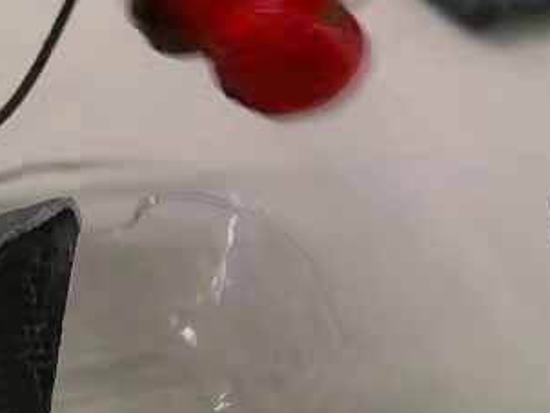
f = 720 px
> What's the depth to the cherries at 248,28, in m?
0.124 m
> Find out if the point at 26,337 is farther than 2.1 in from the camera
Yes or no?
Yes
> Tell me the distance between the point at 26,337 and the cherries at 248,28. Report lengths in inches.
2.7 in
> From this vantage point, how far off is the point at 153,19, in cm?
14.5 cm
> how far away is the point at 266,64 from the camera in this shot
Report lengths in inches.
5.0 in
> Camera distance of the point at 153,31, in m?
0.147 m
